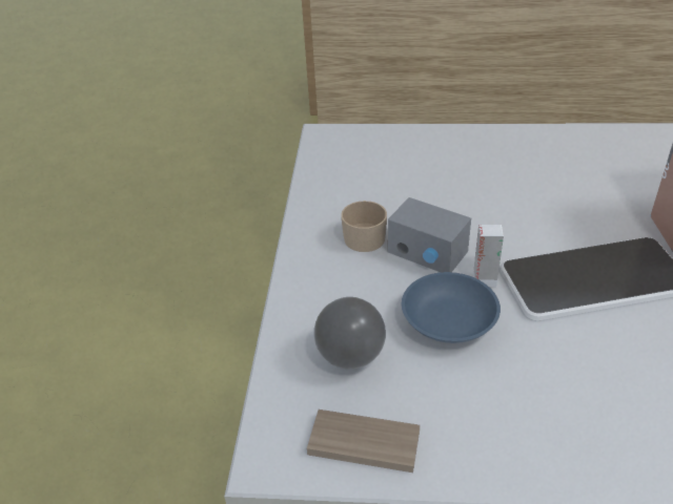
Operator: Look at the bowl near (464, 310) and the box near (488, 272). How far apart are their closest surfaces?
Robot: About 0.7 centimetres
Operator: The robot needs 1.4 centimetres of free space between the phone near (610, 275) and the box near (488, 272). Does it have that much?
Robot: No
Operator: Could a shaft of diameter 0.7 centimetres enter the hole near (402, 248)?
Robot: Yes
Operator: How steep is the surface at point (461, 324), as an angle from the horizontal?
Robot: About 0 degrees
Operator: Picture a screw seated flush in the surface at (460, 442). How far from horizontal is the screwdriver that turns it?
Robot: About 90 degrees
